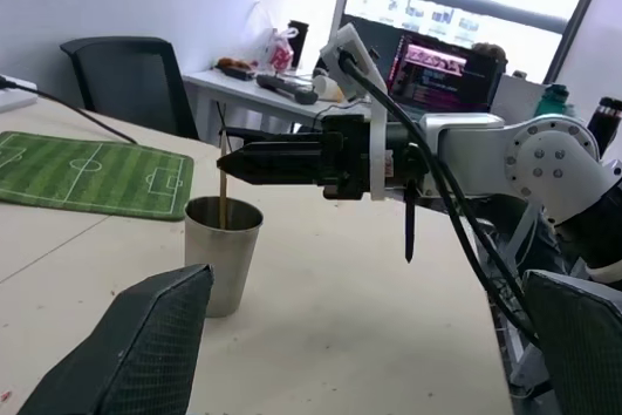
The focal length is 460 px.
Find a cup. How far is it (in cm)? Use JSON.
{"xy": [226, 250], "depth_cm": 34.4}
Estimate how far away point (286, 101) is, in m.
1.346
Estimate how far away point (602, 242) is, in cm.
30.4
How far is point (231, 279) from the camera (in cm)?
35.8
